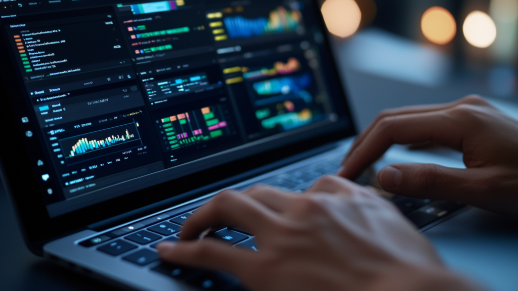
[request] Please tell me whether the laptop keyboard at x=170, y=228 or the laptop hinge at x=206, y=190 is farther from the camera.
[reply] The laptop hinge is farther.
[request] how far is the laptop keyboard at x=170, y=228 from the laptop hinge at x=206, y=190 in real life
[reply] Close to 6.2 cm.
